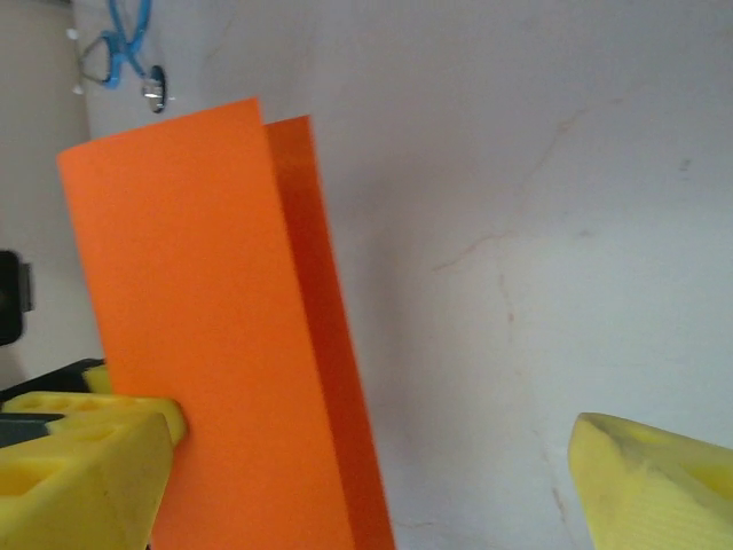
Q1. So which is further, the doubled sheet at pixel 195,344 or the point at 441,450?
A1. the point at 441,450

Q2. is the point at 573,64 behind the point at 676,472 depth-wise
Write 1 for yes and 0 for no.
A2. 1

Q3. Which is farther away in this picture, the point at 92,150 or the point at 521,513?
A3. the point at 521,513

Q4. I'd like to know which is nearer the camera: the point at 431,385 or the point at 297,367.
A4. the point at 297,367

Q5. Say how far the doubled sheet at pixel 195,344 is from the point at 573,64. Give it in centimeters.
A5. 16.4 cm

